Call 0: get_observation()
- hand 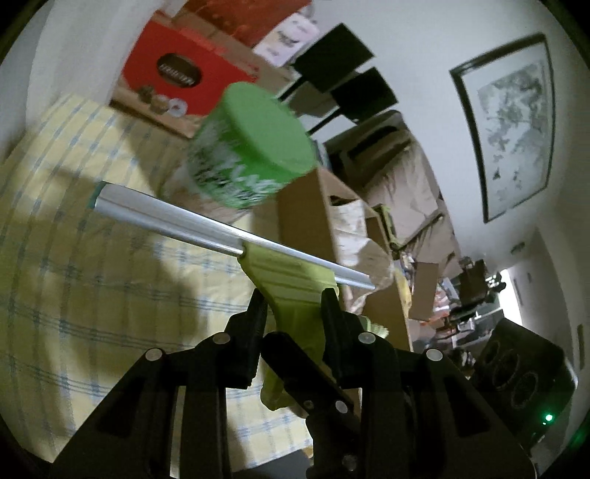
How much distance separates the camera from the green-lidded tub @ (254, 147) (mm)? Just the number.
125
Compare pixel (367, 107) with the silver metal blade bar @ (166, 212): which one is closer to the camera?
silver metal blade bar @ (166, 212)
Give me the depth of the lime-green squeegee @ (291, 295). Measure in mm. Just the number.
120
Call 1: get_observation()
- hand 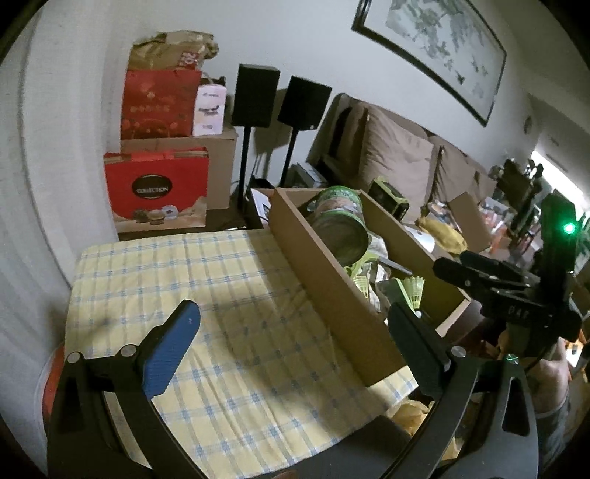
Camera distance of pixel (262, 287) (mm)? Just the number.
357
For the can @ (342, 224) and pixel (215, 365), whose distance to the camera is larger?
can @ (342, 224)
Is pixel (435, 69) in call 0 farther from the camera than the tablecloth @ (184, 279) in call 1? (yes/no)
Yes
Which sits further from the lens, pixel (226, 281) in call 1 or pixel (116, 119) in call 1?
pixel (116, 119) in call 1
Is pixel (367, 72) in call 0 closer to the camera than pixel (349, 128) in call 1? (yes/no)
Yes
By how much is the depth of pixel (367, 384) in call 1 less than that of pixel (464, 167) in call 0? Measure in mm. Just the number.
921
